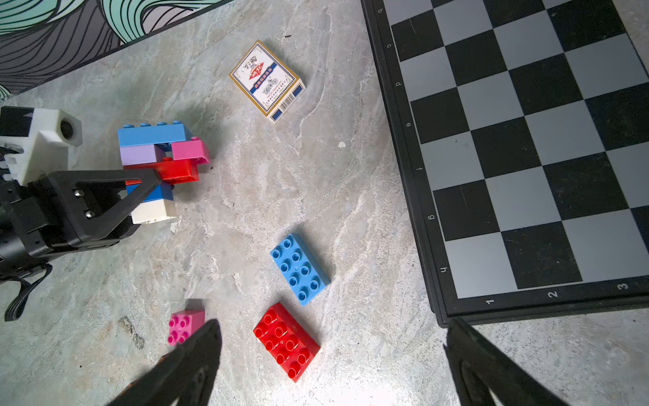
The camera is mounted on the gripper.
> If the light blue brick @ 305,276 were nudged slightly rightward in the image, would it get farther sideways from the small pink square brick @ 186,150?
Yes.
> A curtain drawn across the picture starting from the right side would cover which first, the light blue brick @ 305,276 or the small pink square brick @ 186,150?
The light blue brick.
